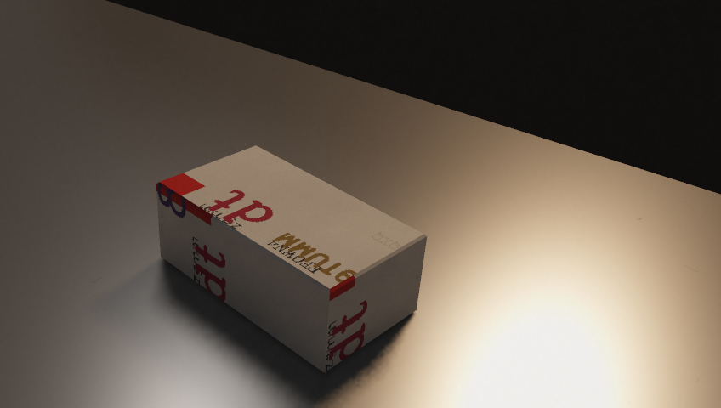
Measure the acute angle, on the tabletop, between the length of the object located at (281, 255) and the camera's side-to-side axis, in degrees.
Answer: 42
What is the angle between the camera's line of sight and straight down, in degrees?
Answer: 59
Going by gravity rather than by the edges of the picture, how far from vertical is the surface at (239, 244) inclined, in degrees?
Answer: 0
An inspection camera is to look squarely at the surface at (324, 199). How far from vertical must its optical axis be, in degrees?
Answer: 0
